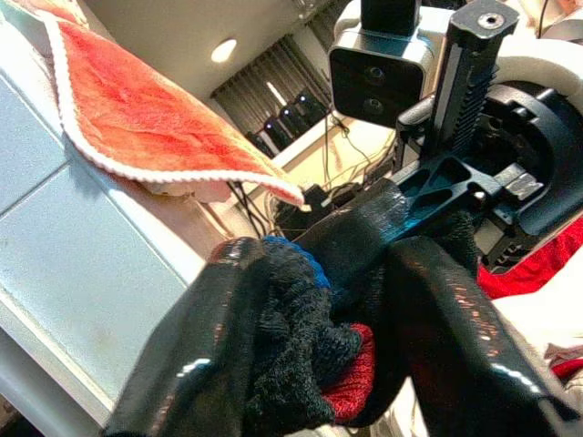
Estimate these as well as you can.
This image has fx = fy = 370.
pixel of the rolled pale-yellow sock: Not in frame.
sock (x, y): (296, 350)
